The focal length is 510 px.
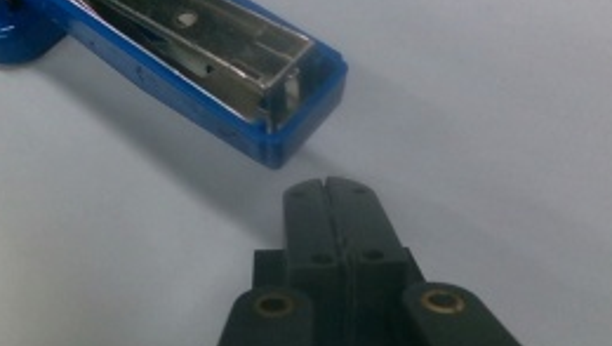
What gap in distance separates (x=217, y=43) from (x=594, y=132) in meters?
0.09

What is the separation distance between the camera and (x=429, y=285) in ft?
0.24

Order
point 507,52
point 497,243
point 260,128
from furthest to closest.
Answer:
point 507,52 > point 497,243 > point 260,128

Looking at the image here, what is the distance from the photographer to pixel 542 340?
0.350ft

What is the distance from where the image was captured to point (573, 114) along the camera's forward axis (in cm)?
13.1

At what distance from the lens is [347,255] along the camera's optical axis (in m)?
0.08

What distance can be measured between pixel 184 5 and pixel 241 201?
4.4 centimetres

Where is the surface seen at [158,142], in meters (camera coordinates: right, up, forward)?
(-0.036, 0.007, 0.125)

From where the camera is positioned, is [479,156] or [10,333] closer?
[10,333]

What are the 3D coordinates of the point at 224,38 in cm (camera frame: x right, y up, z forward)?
(-1.5, 2.5, 9.6)

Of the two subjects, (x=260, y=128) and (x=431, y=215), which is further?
(x=431, y=215)

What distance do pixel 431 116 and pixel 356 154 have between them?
2.2 cm

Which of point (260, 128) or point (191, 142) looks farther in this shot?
point (191, 142)

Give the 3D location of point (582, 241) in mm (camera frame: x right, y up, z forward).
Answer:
(61, -15, 116)

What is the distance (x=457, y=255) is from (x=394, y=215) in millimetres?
16

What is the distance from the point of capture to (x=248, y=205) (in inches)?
4.65

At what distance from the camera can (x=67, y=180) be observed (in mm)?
120

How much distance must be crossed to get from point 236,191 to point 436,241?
0.05m

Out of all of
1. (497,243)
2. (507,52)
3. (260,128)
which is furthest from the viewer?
(507,52)

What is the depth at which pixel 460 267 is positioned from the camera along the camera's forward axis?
0.11 metres

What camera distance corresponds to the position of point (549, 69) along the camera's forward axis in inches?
5.38

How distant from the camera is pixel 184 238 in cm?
11.4

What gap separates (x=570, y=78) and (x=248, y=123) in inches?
3.56
